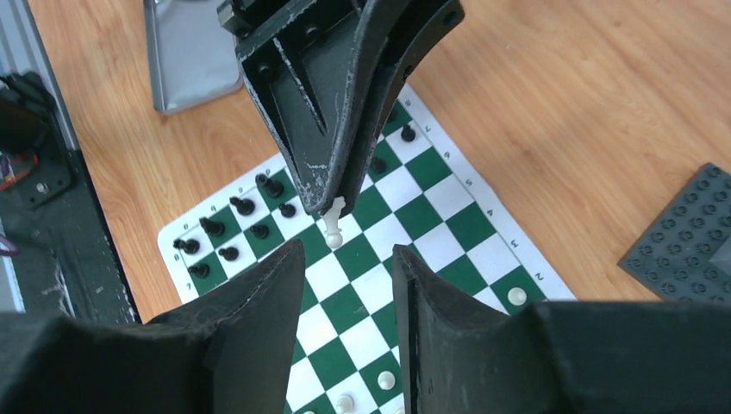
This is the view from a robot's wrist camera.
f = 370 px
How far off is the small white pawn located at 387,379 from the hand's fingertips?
about 0.242 m
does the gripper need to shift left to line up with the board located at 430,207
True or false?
false
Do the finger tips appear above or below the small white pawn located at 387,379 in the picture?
above
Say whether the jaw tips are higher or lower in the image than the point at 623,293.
higher
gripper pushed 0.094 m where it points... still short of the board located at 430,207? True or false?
true
